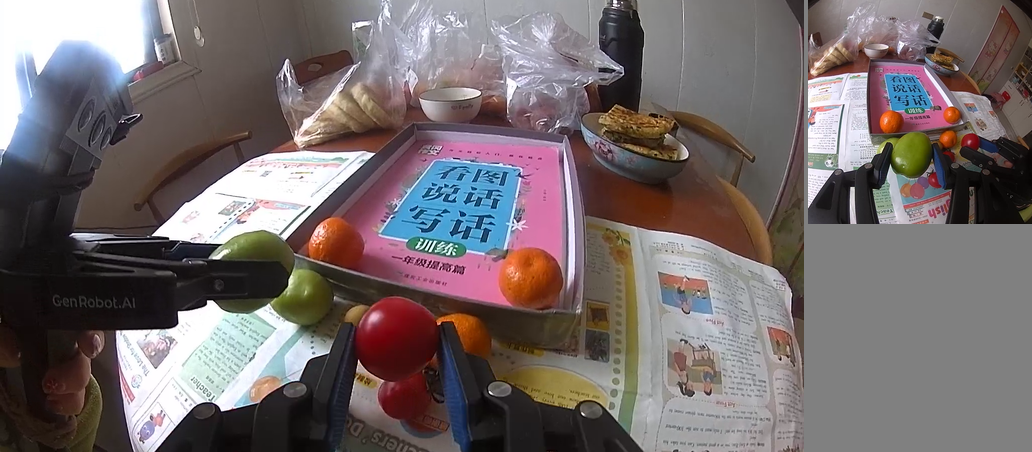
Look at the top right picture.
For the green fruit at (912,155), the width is 4.0 cm.
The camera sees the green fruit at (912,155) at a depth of 9.4 cm.
